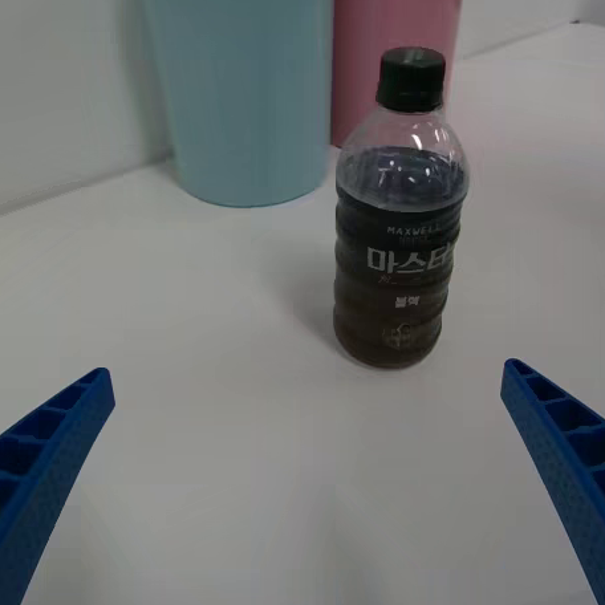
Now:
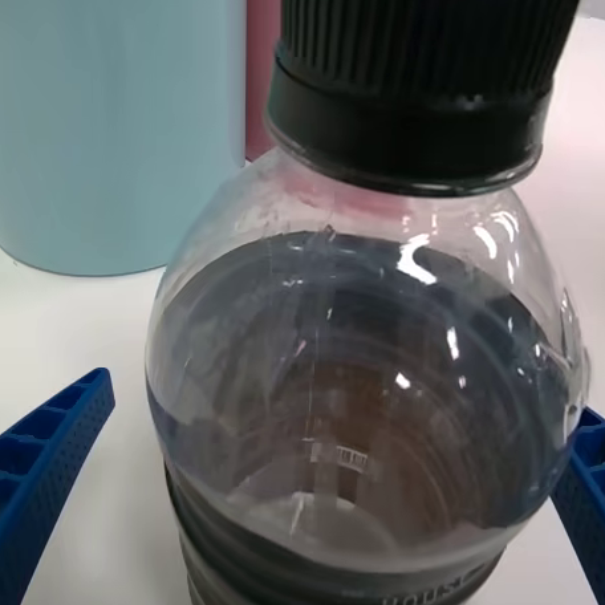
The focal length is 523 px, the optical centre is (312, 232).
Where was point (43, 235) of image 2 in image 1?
[222, 182]
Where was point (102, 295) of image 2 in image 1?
[254, 216]
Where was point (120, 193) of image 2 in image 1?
[267, 156]
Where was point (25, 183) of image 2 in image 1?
[218, 152]
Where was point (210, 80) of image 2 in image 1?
[315, 92]
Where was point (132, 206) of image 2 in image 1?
[272, 163]
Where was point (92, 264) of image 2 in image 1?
[247, 199]
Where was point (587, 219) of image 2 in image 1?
[555, 172]
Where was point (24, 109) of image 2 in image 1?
[224, 111]
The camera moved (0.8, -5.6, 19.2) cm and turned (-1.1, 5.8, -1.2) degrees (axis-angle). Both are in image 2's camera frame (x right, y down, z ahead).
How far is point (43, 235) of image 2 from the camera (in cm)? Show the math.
Same point in image 1: (222, 182)
Lens distortion: small
With the camera's turn undone = (222, 182) rotated by (1.1, -5.8, 1.2) degrees = (167, 168)
Disparity in x = 167 - 43 = 124 px
Pixels from centre = 167 - 312 = -145 px
Depth = (focal length × move right - pixels from centre × move ahead) / disparity = (523 × 0.8 - (-145) × 19.2) / 124 = (418.4 - (-2784)) / 124 = 3202.4 / 124 = 25.8 cm
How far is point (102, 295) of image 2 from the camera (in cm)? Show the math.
Same point in image 1: (254, 216)
Lens distortion: small
With the camera's turn undone = (254, 216) rotated by (1.1, -5.8, 1.2) degrees = (200, 204)
Disparity in x = 200 - 102 = 98 px
Pixels from centre = 200 - 312 = -112 px
Depth = (focal length × move right - pixels from centre × move ahead) / disparity = (523 × 0.8 - (-112) × 19.2) / 98 = (418.4 - (-2150.4)) / 98 = 2568.8 / 98 = 26.2 cm
